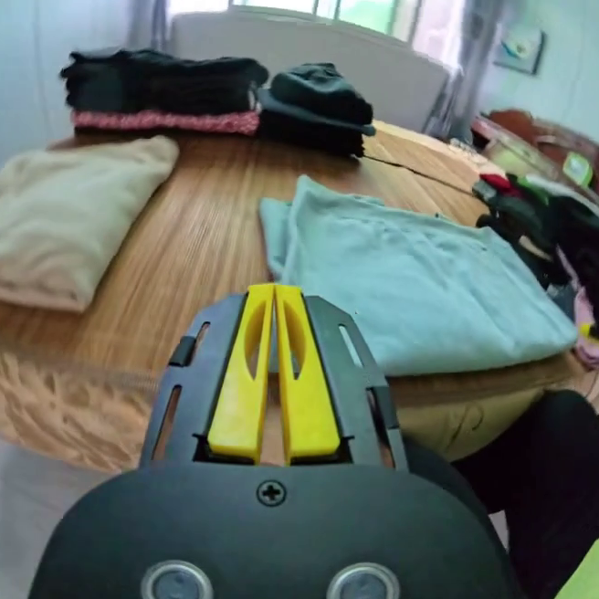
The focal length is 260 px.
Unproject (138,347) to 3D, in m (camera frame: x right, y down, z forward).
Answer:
(-0.162, 0.050, 0.226)

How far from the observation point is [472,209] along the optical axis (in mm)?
772

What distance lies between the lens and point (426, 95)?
190.6cm

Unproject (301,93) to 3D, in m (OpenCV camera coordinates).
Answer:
(0.022, -0.569, 0.584)

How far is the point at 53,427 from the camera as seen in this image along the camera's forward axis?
0.191 metres

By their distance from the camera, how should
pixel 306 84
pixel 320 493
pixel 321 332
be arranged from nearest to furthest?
1. pixel 320 493
2. pixel 321 332
3. pixel 306 84

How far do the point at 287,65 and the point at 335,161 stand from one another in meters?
1.850

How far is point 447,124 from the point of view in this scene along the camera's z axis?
2.027m

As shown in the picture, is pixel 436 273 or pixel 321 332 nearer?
pixel 321 332

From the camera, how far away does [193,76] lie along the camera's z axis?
1.602 ft

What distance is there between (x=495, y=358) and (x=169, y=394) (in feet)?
1.309

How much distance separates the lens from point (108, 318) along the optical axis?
236 mm

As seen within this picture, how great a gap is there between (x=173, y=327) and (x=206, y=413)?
0.709 feet

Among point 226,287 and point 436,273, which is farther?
point 436,273

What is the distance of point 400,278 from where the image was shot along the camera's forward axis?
36.8 cm

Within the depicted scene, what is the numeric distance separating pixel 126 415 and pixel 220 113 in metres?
0.758

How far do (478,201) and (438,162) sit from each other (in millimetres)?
354

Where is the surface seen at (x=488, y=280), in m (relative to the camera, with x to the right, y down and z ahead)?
(0.373, -0.034, 0.434)

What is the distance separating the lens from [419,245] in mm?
441

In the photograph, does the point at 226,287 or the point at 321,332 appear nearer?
the point at 321,332

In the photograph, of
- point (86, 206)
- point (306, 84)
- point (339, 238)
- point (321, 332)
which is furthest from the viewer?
point (306, 84)

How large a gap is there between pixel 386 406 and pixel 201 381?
0.058 m

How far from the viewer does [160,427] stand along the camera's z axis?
62 millimetres
